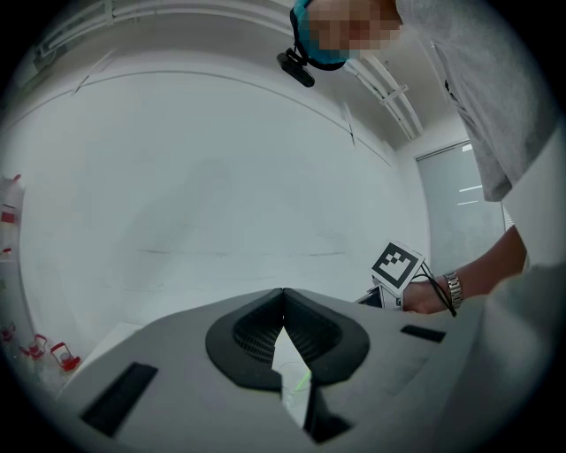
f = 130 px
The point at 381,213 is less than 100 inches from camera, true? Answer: yes
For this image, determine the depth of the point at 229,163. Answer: Approximately 21.6 inches.
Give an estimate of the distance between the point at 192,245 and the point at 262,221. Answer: approx 12.1 inches
